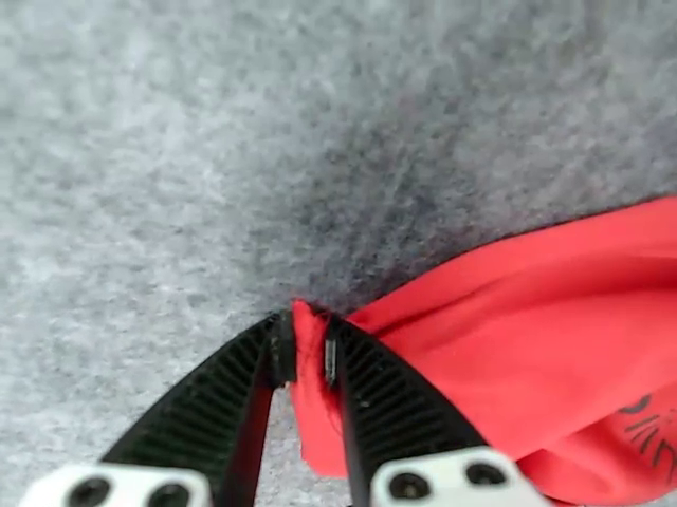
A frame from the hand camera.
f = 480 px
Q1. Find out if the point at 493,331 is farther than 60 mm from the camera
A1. Yes

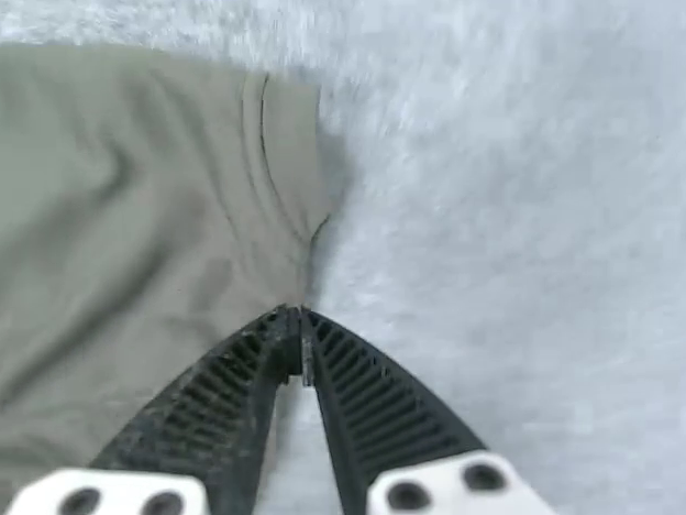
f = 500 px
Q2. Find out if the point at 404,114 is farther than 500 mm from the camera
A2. No

